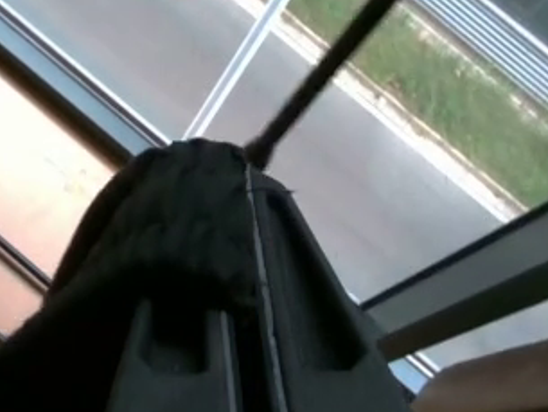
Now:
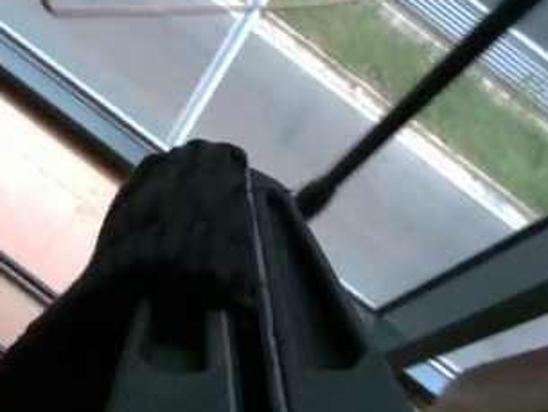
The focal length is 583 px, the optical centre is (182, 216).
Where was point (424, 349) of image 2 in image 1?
[401, 344]
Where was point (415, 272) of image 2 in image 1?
[401, 268]
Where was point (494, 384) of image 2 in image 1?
[472, 383]
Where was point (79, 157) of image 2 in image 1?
[72, 137]
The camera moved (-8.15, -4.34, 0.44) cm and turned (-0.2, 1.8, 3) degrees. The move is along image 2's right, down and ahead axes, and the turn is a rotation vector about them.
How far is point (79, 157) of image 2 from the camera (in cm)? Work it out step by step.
In image 1: (72, 137)
Lens distortion: small
Corrected for the turn = (72, 137) rotated by (0.2, -1.8, -3) degrees = (49, 141)
Shift in x = 49 - 79 = -30 px
Pixels from centre = 49 - 182 = -133 px
Depth = (focal length * move right - pixels from centre * move ahead) / shift = (583 * (-8.15) - (-133) * 0.44) / (-30) = (-4751.45 - (-58.52)) / (-30) = -4692.93 / (-30) = 156.4 cm
